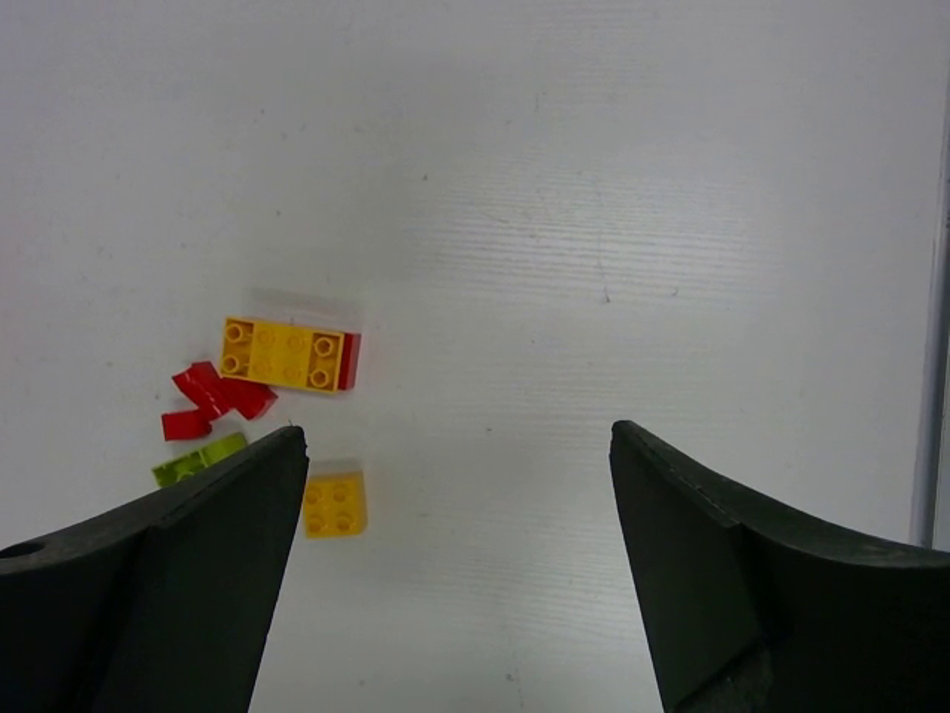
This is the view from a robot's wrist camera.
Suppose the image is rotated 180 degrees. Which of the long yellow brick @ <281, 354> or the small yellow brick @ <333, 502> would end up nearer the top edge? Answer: the small yellow brick
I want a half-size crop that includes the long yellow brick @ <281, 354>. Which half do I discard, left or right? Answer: right
